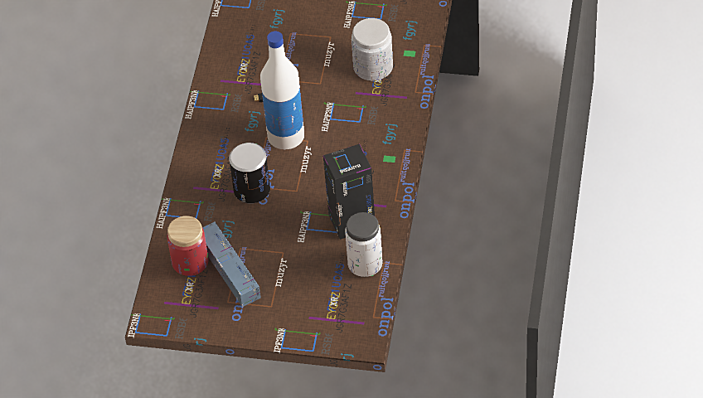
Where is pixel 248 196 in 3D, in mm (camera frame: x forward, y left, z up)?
(4698, 206, 4)

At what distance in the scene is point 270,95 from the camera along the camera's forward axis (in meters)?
4.676

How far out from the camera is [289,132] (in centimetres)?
476.1

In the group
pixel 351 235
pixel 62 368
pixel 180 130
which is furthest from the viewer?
pixel 62 368

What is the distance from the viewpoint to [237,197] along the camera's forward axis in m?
4.720

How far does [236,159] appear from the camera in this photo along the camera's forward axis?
183.07 inches

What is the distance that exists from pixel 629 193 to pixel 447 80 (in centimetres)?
55.6

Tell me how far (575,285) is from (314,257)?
94.7 cm

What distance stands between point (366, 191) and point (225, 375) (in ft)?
2.853

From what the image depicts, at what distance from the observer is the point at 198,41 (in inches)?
231.82

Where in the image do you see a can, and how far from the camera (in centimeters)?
[249, 172], 463.8 centimeters

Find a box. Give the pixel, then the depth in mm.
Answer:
(347, 186), 4533 mm

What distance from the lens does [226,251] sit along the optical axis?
4.599 meters

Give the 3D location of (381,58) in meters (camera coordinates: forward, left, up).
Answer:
(4.849, -0.062, 0.289)

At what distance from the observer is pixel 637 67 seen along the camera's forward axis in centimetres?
576.4

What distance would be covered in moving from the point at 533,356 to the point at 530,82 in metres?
1.519

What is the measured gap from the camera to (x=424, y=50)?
494.9 centimetres

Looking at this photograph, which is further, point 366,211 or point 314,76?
point 314,76

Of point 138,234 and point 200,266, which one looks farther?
point 138,234
